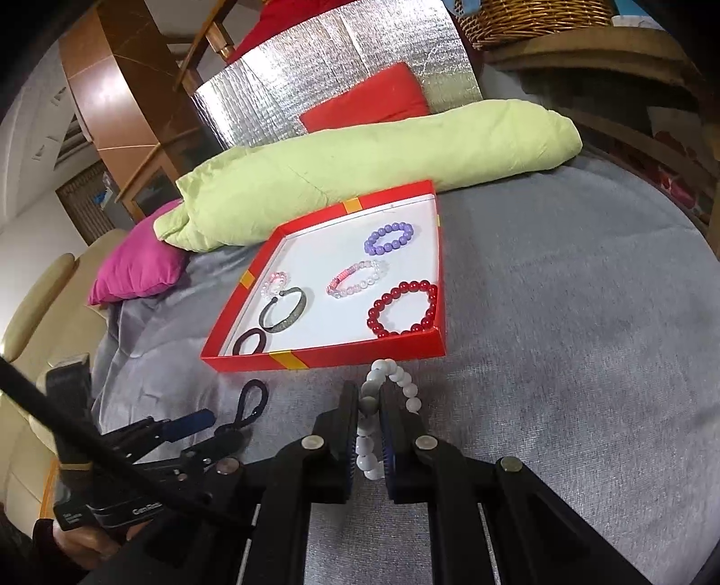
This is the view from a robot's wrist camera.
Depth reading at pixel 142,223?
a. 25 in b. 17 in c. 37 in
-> a. 25 in
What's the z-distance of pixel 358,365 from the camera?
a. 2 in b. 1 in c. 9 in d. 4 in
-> c. 9 in
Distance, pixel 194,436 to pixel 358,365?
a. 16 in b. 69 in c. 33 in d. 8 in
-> d. 8 in
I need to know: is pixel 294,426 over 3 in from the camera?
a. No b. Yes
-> b. Yes
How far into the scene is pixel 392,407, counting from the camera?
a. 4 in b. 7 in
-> a. 4 in
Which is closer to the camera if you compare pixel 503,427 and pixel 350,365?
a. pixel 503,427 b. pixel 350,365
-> a. pixel 503,427
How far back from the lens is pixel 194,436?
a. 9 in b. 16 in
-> a. 9 in
